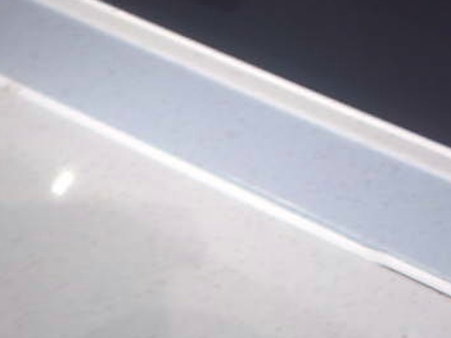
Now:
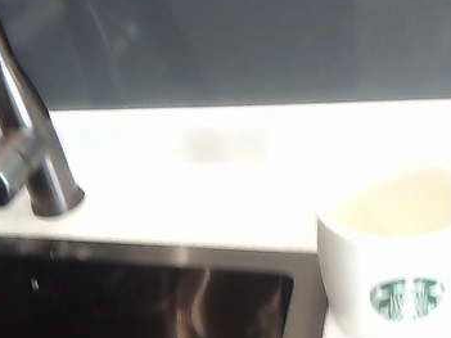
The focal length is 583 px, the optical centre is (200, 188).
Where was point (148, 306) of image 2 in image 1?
out of view
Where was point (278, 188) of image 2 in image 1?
out of view
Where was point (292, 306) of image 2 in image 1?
out of view
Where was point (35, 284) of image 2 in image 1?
out of view
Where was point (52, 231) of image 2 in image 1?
out of view
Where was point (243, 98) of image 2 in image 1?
out of view
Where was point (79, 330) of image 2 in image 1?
out of view
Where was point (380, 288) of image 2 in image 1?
out of view
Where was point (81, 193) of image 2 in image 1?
out of view
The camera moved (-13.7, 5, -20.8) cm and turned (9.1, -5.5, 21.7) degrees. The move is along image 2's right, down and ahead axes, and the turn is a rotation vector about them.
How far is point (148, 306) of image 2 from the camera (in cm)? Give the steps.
In image 1: out of view, so can't triangulate
Depth by eye ≈ 46.6 cm
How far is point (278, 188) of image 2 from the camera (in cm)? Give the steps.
In image 1: out of view, so can't triangulate
Depth by eye ≈ 48.9 cm
